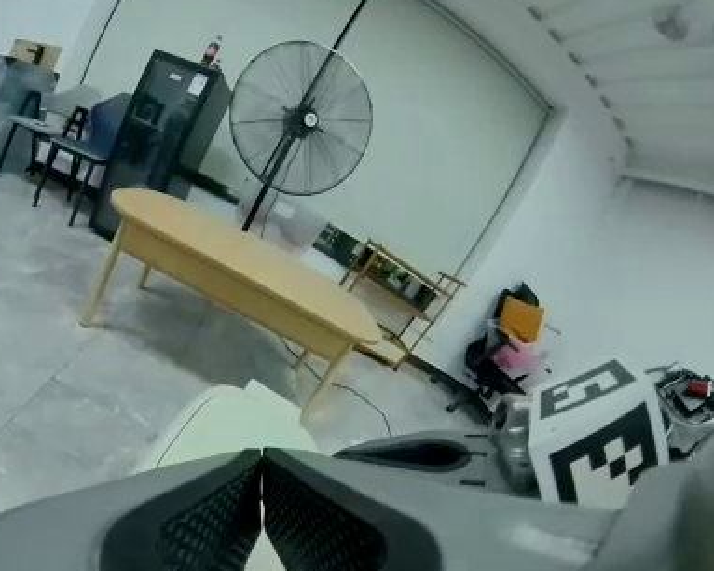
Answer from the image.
[request] In this picture, how far from the camera is point <493, 303>? Answer in millimeters. Answer in JSON.
[reply] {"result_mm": 2511}
[request] distance point <38, 256> and point <323, 172>
Answer in millimeters. Answer in JSON.
[reply] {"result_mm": 1420}
[request] Please identify which of point <178, 77> and point <38, 256> is nearest the camera. Answer in JSON.
[reply] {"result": "point <38, 256>"}
[request] Depth of point <323, 172> from the viewer? Answer in millimeters. Answer in JSON.
[reply] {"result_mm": 1419}
[request] Estimate the distance that separates point <493, 303> and point <168, 288>. Answer in millimeters. Answer in JSON.
[reply] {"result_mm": 2498}
[request] Taking depth into account, what's the distance between point <362, 131> and point <178, 77>? Answer in millimeters. Answer in JSON.
[reply] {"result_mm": 945}
